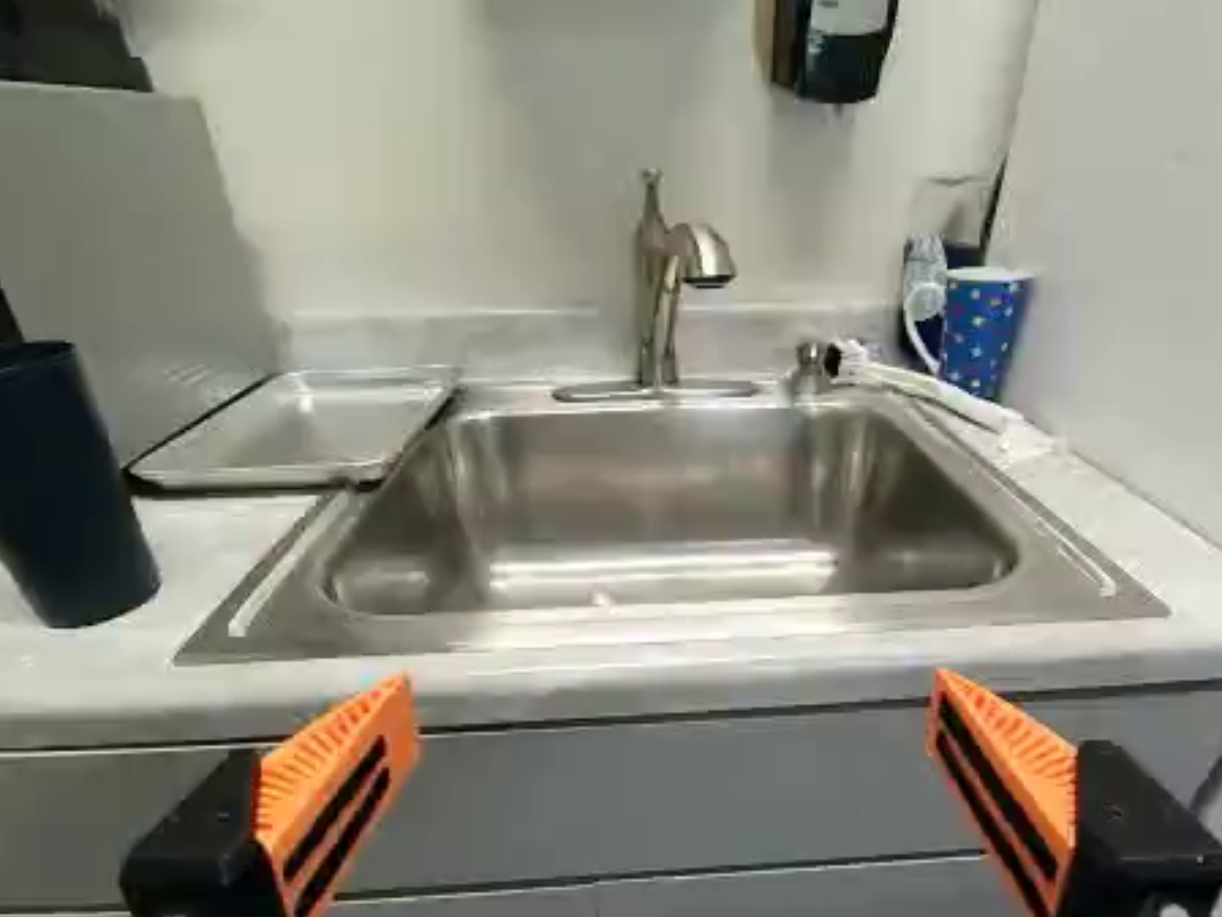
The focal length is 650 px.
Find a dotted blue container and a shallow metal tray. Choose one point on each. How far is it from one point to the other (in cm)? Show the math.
Dotted blue container: pixel (983, 297), depth ≈ 72.2 cm
Shallow metal tray: pixel (311, 428), depth ≈ 72.8 cm
Offset in the image plane ≈ 76.7 cm
Depth offset = 72.8 - 72.2 = 0.6 cm
Distance = √(offset in the image plane² + depth offset²) = √(76.7² + 0.6²) = 76.7 cm
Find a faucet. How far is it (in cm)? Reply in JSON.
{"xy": [681, 257], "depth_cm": 58.5}
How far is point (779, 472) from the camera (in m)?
0.825
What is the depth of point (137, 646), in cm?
41.3
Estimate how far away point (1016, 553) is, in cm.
50.0
